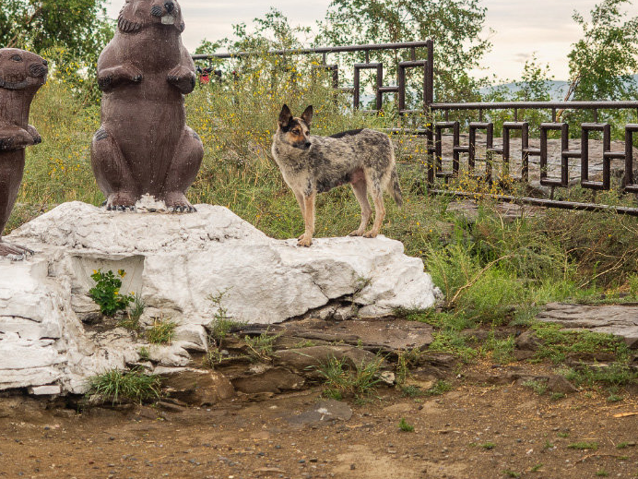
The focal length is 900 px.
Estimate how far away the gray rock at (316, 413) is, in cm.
505.1
